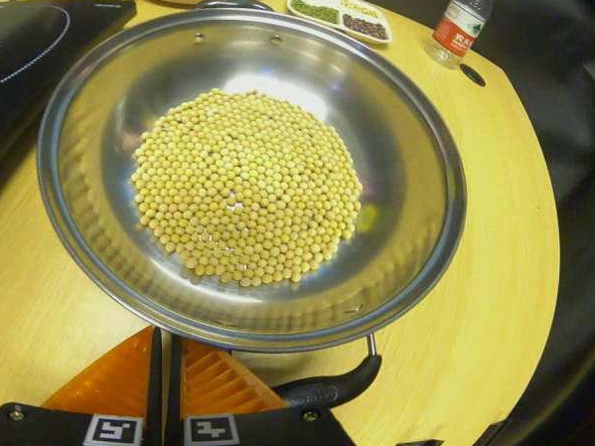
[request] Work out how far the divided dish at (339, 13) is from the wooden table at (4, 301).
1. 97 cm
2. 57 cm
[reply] 2
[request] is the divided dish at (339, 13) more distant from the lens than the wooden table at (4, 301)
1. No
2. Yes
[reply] 2
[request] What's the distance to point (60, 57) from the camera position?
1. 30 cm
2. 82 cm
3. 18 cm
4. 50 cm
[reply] 3
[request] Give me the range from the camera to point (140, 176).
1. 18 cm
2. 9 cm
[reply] 1
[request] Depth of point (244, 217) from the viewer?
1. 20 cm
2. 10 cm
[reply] 1
